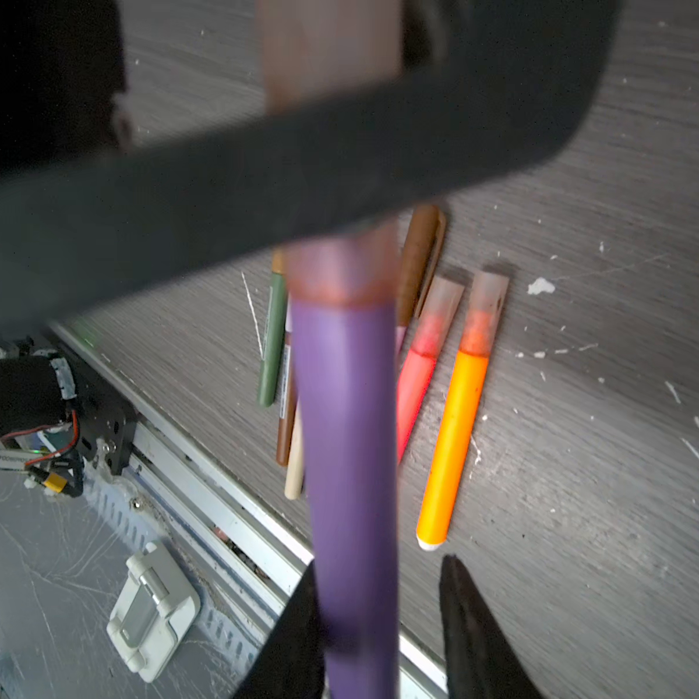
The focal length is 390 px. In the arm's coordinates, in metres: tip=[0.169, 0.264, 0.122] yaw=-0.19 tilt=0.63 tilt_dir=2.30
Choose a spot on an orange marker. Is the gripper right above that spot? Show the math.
Orange marker: at (488, 292)
Where the gripper would land: (497, 442)
Error right in the image ~ -0.003 m
Error up in the image ~ 0.067 m
Image right, in the arm's axes = (cos(yaw), sin(yaw)) = (cos(-0.19), sin(-0.19)) = (0.982, -0.189)
Image up, in the arm's axes = (-sin(yaw), cos(yaw)) = (0.189, 0.982)
Move = error right * image right + error up * image up = -0.003 * (0.982, -0.189) + 0.067 * (0.189, 0.982) = (0.010, 0.066) m
Target = tip + move = (0.169, 0.264) + (0.010, 0.066) = (0.179, 0.330) m
Distance to move = sqrt(0.010**2 + 0.066**2) = 0.067 m
Lined up (within 0.02 m)? 0.067 >= 0.02, so no
